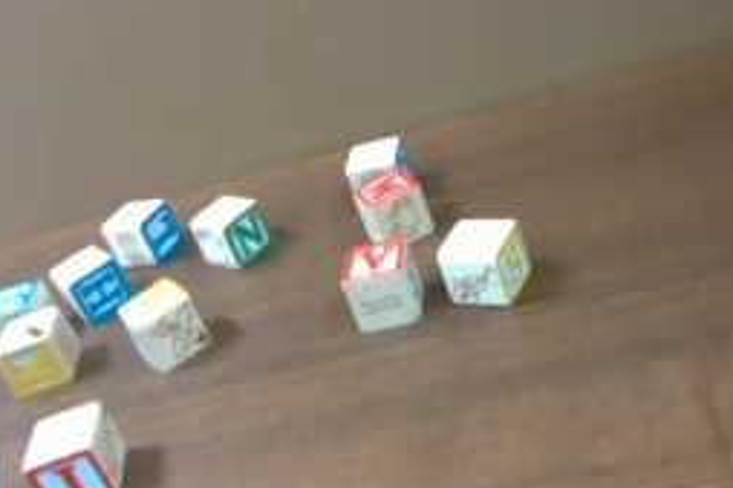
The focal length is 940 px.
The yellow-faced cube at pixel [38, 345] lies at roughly 18.7 inches from the camera.
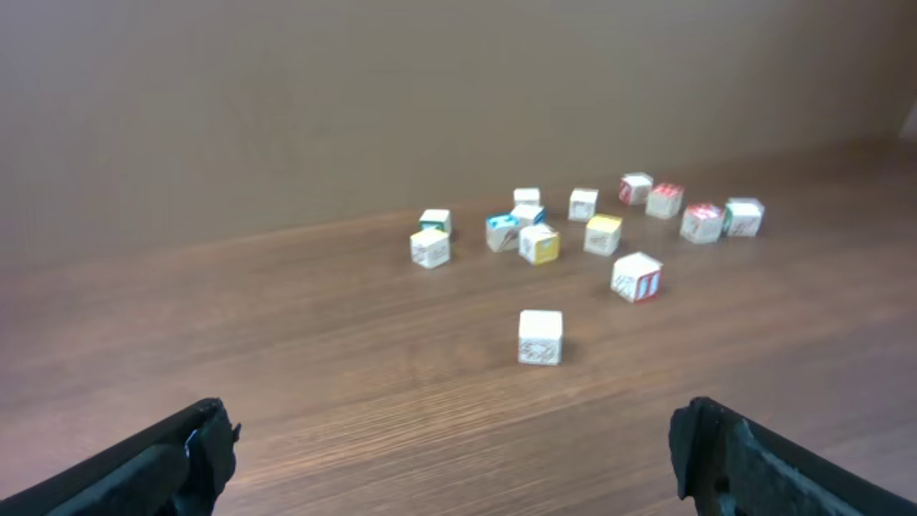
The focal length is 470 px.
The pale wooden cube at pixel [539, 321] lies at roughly 14.2 inches from the camera.
